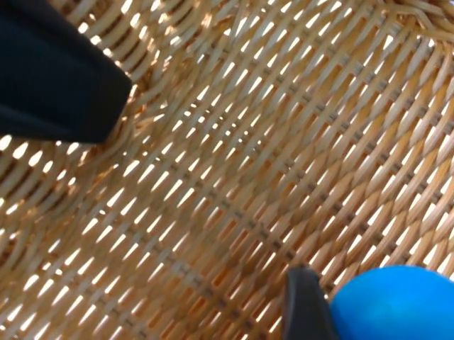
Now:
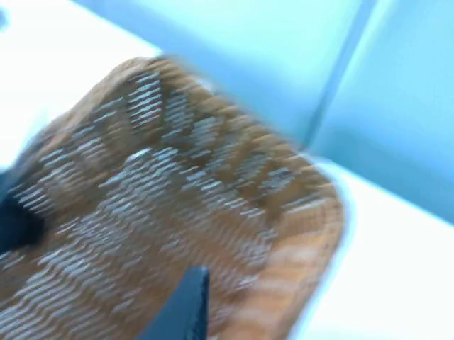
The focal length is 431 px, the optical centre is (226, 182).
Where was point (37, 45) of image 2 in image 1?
out of view
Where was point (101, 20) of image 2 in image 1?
out of view
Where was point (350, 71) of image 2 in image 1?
out of view
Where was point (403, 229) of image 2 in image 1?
out of view
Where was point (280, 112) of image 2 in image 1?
out of view
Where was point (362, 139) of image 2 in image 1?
out of view
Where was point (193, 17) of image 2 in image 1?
out of view
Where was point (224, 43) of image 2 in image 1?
out of view
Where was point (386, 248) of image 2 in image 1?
out of view
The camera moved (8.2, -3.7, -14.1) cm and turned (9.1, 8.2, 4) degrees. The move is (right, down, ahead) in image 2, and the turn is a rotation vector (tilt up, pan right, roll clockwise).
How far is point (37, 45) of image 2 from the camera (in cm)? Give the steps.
Match in image 1: out of view, so can't triangulate
Depth by eye ≈ 60.3 cm
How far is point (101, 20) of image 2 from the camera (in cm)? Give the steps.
Match in image 1: out of view, so can't triangulate
Depth by eye ≈ 65.5 cm
